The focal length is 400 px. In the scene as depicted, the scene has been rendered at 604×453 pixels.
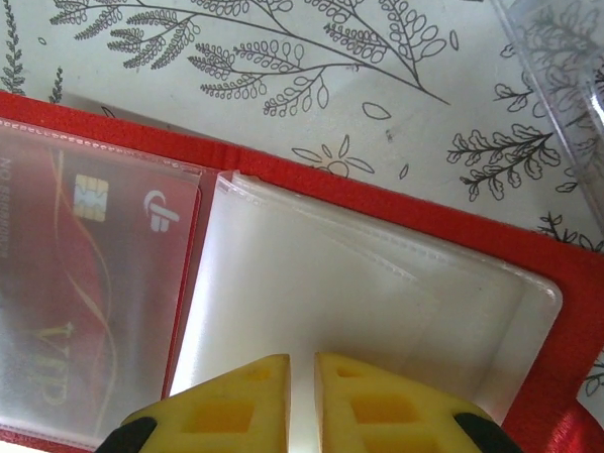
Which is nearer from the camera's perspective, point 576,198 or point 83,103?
point 576,198

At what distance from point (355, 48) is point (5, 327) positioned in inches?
4.75

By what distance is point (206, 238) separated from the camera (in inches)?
3.89

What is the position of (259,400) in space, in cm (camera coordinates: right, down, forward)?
(-0.8, 3.1, 6.9)

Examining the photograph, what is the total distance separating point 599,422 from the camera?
82mm

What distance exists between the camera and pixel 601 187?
0.074m

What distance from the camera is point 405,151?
0.085 metres

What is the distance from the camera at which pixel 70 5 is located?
108 millimetres

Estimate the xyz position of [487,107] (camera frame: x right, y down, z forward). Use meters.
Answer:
(0.037, -0.024, 0.078)

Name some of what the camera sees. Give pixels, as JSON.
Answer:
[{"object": "clear tray", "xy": [568, 72]}]

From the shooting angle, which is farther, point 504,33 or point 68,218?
point 68,218

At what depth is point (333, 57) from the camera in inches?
3.41

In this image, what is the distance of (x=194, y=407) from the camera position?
0.223ft

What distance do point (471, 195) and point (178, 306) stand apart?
0.255 ft

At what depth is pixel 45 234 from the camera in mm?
103

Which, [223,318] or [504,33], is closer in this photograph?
[504,33]

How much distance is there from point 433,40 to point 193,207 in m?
0.065

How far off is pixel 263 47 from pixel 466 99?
0.154 feet
